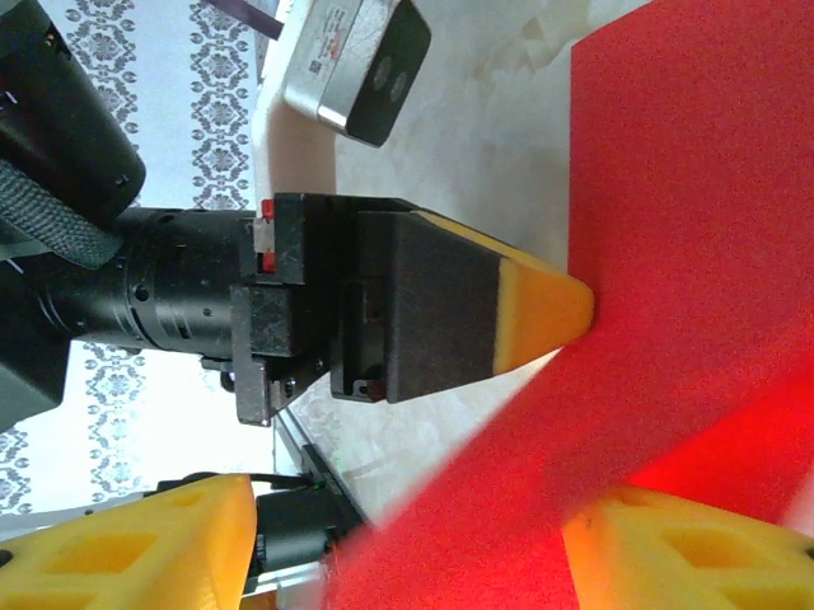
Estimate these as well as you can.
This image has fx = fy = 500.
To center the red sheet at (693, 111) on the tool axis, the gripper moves 74mm right and 63mm up.
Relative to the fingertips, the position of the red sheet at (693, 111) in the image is higher.
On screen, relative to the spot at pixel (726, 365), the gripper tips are lower.
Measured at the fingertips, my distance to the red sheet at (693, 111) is 120mm.
